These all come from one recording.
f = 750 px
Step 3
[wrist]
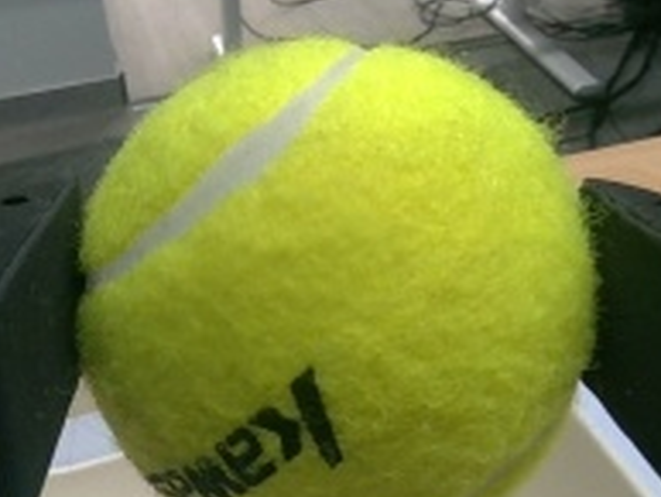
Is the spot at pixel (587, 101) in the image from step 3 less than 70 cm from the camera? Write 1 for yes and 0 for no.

0

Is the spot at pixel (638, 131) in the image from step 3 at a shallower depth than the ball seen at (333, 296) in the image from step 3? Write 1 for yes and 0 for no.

0

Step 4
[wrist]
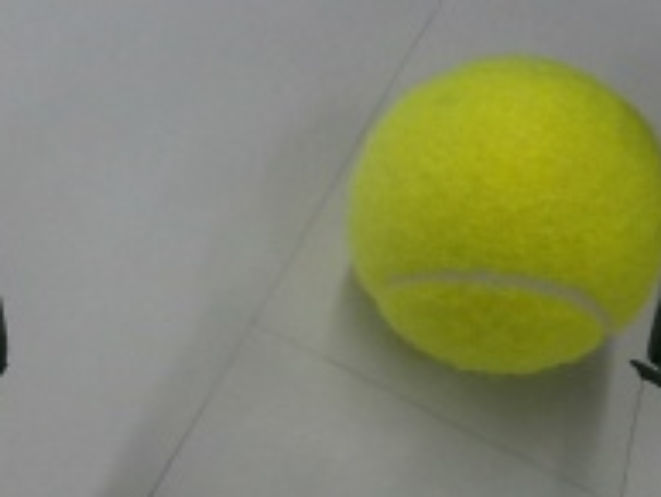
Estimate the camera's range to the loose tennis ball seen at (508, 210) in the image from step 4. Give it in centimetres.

Estimated at 13.5 cm.

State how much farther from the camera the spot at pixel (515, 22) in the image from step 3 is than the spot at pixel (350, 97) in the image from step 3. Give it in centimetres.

195.6 cm behind.

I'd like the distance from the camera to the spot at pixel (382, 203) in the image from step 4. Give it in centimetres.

The camera is 14.9 cm from the spot at pixel (382, 203) in the image from step 4.

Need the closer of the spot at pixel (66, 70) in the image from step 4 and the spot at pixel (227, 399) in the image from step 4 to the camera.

I'd say the spot at pixel (227, 399) in the image from step 4.

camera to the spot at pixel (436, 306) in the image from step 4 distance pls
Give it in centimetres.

It's 14.6 cm away.

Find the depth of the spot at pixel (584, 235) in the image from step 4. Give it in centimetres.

Its depth is about 13.6 cm.

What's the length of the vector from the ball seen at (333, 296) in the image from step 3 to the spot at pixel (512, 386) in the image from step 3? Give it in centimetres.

Close to 2.4 cm.

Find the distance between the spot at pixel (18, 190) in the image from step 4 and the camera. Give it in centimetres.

Estimated at 18.3 cm.

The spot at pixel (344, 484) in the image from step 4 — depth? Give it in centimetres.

About 15.6 cm from the camera.

